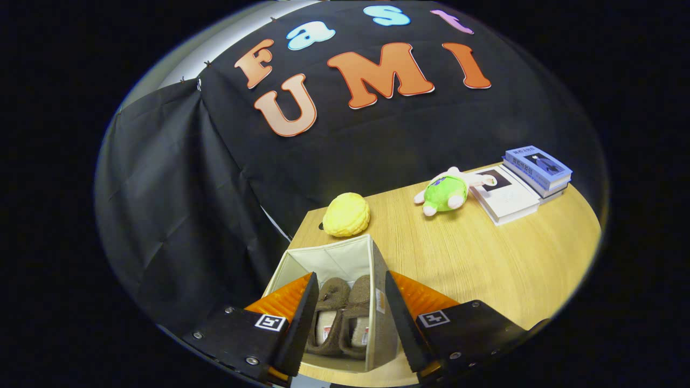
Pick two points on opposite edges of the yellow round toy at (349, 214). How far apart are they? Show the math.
Real size ~ 13.3 cm
Edge pixels: (324, 214), (369, 214)
Apparent size = 369 - 324 = 45 px
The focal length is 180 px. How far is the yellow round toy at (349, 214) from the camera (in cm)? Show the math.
Distance = focal length * real size / apparent size = 180 * 13.3 / 45 = 53.2 cm
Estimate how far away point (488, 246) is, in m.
0.296
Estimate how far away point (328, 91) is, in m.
0.559
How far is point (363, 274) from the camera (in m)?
0.328
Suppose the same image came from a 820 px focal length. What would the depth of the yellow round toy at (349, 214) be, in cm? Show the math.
Distance = focal length * real size / apparent size = 820 * 13.3 / 45 = 242.4 cm
